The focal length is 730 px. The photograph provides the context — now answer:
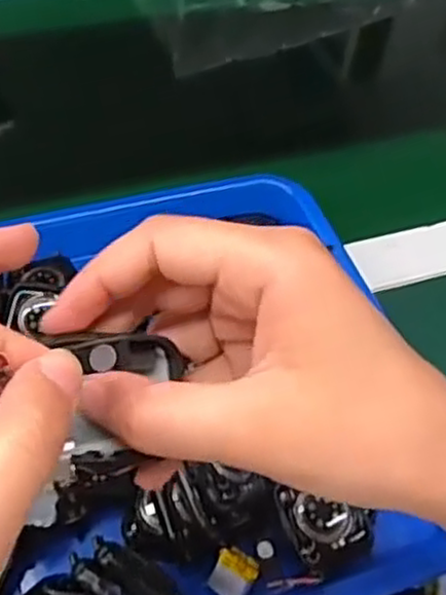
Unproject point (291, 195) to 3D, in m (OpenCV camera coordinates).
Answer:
(0.042, -0.063, 0.445)

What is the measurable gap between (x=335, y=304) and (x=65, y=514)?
0.192 metres

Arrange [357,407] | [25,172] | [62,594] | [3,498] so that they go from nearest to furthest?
[3,498] → [357,407] → [62,594] → [25,172]

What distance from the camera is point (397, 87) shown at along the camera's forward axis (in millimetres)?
1914

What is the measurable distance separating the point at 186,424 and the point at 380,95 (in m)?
1.889

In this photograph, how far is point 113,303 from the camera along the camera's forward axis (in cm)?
21.8

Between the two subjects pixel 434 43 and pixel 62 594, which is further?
pixel 434 43

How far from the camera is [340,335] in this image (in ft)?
0.660

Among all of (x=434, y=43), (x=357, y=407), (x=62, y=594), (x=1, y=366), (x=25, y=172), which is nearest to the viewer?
(x=1, y=366)

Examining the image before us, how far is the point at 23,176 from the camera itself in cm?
106.5

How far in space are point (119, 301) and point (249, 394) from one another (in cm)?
4.9

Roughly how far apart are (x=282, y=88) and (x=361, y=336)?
1825mm

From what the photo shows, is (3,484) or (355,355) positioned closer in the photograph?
(3,484)

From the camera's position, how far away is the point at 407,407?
7.96 inches

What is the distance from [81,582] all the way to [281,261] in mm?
170

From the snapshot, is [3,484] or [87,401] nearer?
[3,484]

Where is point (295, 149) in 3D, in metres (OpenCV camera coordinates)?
(0.204, -0.418, 2.030)

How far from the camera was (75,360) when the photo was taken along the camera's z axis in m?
0.185

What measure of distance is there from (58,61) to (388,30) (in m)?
1.060

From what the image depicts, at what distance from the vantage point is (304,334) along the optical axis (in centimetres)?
20.1

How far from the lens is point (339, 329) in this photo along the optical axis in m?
0.201

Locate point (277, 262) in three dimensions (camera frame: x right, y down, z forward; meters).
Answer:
(0.015, -0.010, 0.203)

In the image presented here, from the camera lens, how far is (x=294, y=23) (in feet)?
2.831
